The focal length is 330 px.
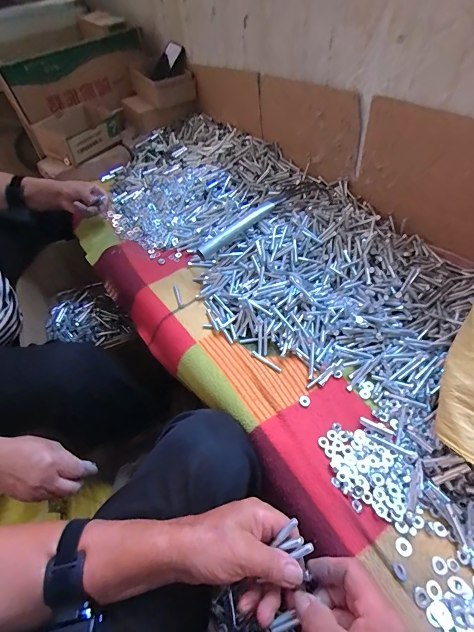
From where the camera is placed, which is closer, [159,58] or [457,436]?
[457,436]

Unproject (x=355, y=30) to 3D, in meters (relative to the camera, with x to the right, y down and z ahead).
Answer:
(0.189, -0.455, 0.523)

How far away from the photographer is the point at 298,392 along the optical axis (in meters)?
0.506

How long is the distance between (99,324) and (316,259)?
56.2cm

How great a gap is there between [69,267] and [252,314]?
2.255 feet

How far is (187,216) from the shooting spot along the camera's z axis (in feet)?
2.509

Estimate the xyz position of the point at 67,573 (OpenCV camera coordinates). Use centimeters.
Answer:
(-15.8, 24.0, 30.9)

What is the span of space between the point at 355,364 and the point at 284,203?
0.367 meters

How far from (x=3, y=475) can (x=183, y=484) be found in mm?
252

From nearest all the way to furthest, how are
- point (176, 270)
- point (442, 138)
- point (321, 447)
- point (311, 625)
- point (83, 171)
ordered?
1. point (311, 625)
2. point (321, 447)
3. point (442, 138)
4. point (176, 270)
5. point (83, 171)

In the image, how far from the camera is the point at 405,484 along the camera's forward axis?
40.8cm

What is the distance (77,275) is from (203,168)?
509 mm

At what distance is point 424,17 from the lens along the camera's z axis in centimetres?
44.9

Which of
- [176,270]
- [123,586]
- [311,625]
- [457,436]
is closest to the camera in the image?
[311,625]

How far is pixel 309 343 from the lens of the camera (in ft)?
1.736

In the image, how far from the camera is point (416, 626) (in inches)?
13.09

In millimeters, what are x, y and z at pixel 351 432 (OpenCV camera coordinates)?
(160, 161, 457)

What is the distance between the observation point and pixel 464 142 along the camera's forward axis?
1.588 ft

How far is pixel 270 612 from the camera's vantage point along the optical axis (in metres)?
0.305

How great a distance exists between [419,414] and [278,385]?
0.644ft

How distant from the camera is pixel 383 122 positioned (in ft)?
1.839

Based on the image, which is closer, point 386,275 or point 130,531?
point 130,531
